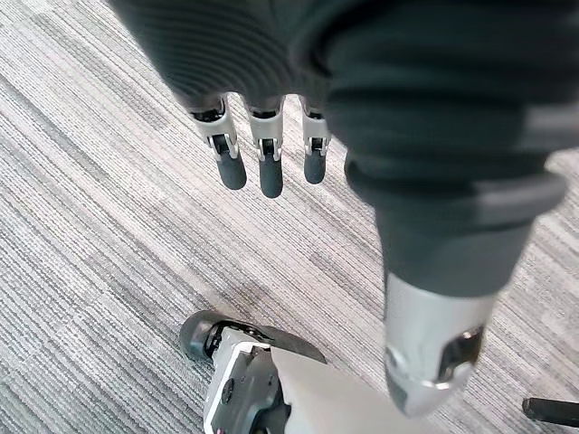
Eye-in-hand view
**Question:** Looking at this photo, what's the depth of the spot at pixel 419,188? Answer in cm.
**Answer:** 5.2

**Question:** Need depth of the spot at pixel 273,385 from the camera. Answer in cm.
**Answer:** 13.7

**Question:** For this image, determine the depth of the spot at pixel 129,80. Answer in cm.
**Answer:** 48.8

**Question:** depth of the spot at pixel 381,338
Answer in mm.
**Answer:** 435

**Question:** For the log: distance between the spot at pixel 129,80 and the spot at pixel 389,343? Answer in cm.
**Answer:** 60.2

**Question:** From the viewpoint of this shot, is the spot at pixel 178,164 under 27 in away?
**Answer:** yes

